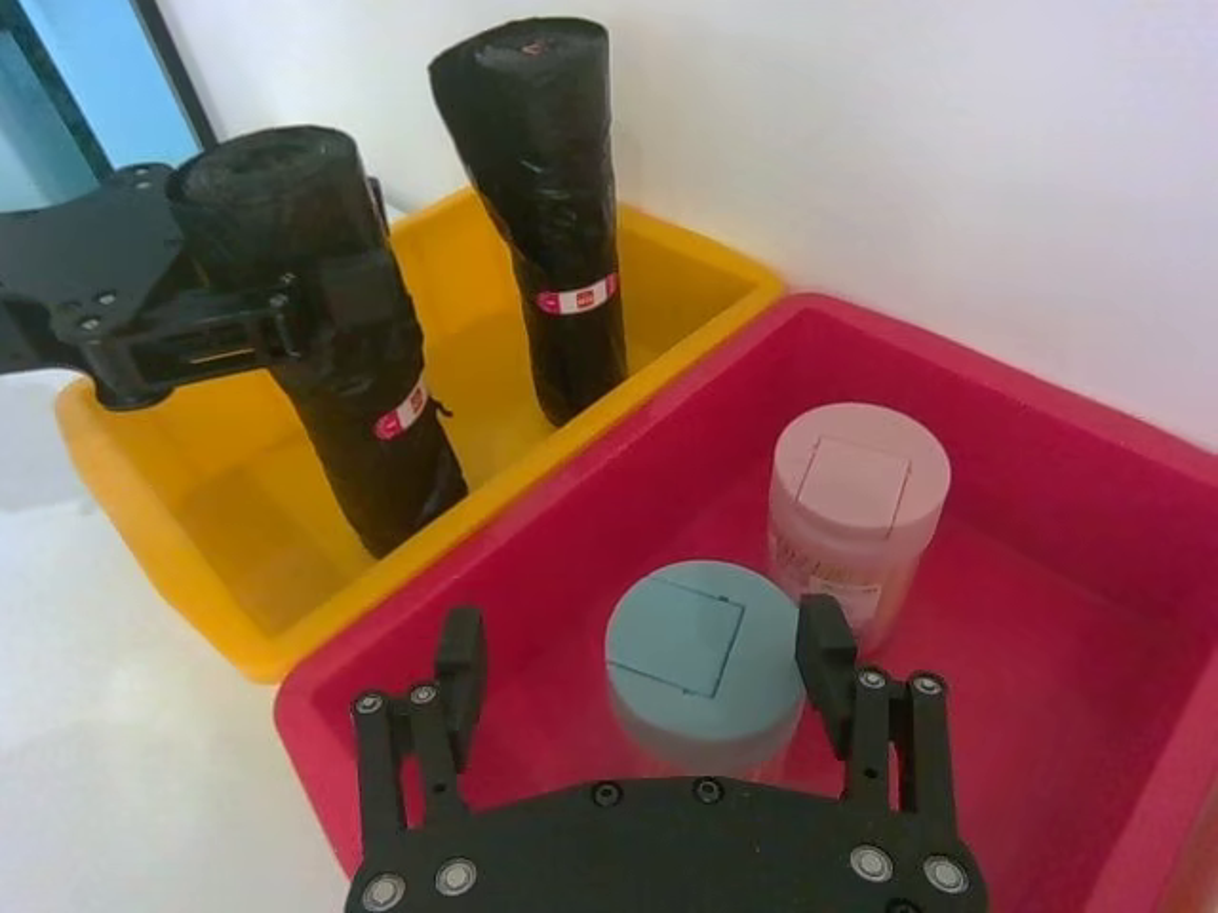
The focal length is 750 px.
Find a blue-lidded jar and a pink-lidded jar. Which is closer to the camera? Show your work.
Blue-lidded jar: pixel (705, 685), depth ~ 17.2 cm
Pink-lidded jar: pixel (857, 495), depth ~ 20.8 cm
Comparison: 17.2 < 20.8
Answer: blue-lidded jar
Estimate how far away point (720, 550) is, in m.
0.292
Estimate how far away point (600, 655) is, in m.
0.266
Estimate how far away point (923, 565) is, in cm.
28.0
